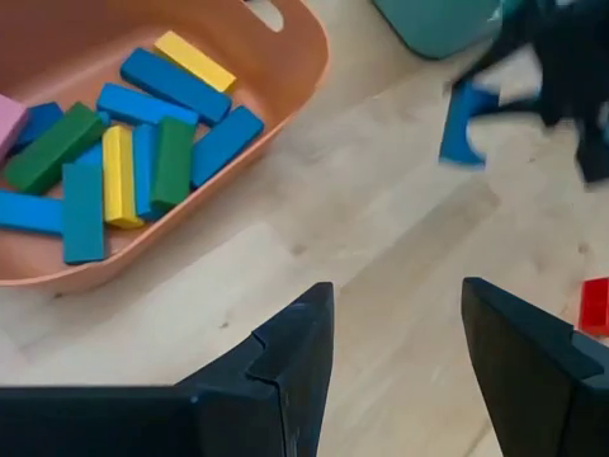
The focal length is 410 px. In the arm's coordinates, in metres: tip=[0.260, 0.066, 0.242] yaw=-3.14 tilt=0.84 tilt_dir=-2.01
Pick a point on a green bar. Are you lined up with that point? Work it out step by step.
Green bar: at (33, 170)
Going straight down, the gripper lands at: (229, 367)
Offset right in the image ≈ -0.152 m
Offset up in the image ≈ 0.123 m
Image right, in the arm's axes = (cos(yaw), sin(yaw)) = (cos(-3.14), sin(-3.14)) = (-1.000, -0.002)
Image up, in the arm's axes = (-sin(yaw), cos(yaw)) = (0.002, -1.000)
Move = offset right × image right + offset up × image up = -0.152 × (-1.000, -0.002) + 0.123 × (0.002, -1.000) = (0.152, -0.123) m
New position = tip + move = (0.260, 0.066) + (0.152, -0.123) = (0.412, -0.057) m
Length of the move = √(0.152² + (-0.123)²) = 0.196 m
Lined up (within 0.02 m)? 0.196 ≥ 0.02, so no
